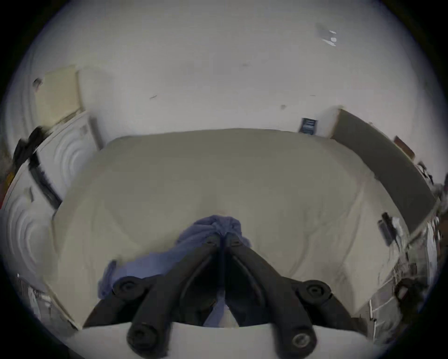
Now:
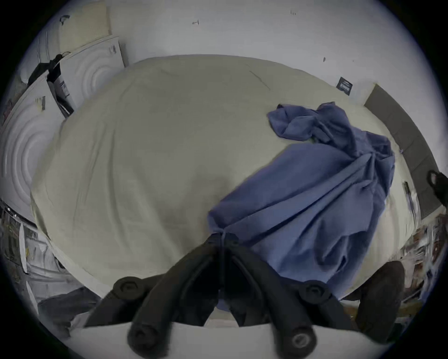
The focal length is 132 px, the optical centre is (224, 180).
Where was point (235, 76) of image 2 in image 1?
[175, 190]
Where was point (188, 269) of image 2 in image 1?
on the gripper
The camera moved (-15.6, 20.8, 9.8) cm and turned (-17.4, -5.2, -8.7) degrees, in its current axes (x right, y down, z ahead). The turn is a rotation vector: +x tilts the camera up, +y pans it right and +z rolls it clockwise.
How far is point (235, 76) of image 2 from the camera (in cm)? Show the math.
Same point in image 1: (175, 190)
Lens distortion: too large to triangulate
Estimated depth ≈ 33.1 cm
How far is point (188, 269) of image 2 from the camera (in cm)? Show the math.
Same point in image 1: it moves with the camera, so can't triangulate
Estimated depth ≈ 6.2 cm
